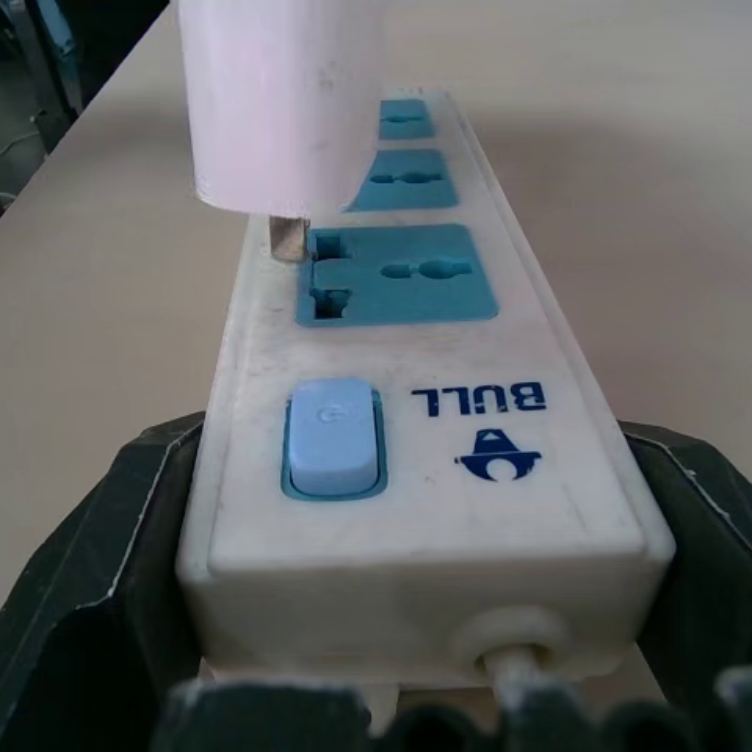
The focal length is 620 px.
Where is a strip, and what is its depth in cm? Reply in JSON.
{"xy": [484, 500], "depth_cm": 7.0}
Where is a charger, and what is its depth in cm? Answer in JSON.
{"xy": [276, 104], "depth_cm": 7.4}
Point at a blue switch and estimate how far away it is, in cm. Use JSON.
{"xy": [329, 436], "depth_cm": 7.4}
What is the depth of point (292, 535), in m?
0.07
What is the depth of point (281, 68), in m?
0.07
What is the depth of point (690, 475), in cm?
7.0
